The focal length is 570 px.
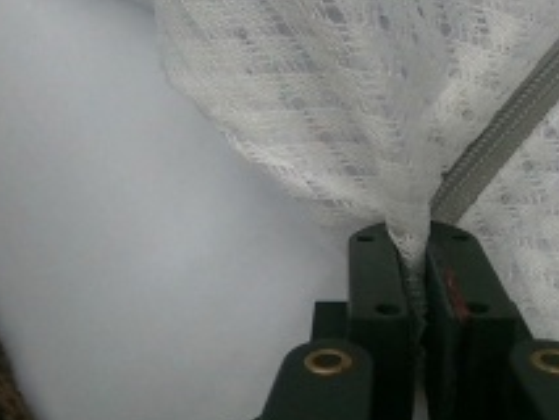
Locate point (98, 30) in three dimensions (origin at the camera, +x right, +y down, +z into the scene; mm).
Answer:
(-53, -53, 180)

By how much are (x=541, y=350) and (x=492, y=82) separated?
6.4 centimetres

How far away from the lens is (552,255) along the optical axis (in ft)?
0.316

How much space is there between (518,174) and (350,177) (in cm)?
3.4

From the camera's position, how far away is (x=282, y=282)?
12.5 centimetres

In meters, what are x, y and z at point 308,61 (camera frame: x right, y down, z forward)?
(0.005, -0.025, 0.099)

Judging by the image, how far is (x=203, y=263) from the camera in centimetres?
13.4

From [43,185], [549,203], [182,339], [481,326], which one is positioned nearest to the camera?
[481,326]

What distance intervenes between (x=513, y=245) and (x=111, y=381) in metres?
0.092

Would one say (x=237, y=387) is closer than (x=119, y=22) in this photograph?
Yes

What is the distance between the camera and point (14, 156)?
17.2cm

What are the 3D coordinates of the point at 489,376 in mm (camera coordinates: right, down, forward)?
(27, 21, 68)

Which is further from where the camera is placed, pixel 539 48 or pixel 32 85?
pixel 32 85

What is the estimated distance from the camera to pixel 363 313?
69 millimetres

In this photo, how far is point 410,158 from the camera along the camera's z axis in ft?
0.311

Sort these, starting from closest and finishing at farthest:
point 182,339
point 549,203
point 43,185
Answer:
point 549,203 → point 182,339 → point 43,185

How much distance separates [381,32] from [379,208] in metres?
0.029

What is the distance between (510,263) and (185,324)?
7.2 centimetres

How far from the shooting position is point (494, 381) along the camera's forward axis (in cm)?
6.8

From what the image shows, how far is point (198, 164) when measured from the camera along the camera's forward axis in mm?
146

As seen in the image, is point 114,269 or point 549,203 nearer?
point 549,203

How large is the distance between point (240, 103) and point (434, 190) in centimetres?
3.8

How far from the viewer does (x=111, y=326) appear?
137mm
